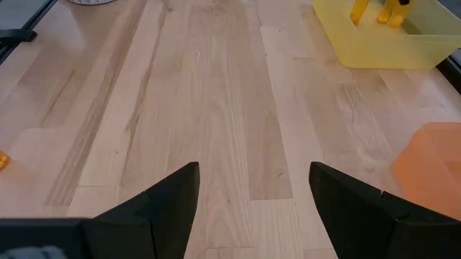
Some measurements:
To come in line with the gripper, the orange bin at (426, 166) has to travel across the image to the left.
The vertical direction in the image that takes the gripper toward the yellow bin at (373, 45) is up.
Answer: to be horizontally centred in the photo, the yellow bin at (373, 45) moves left.
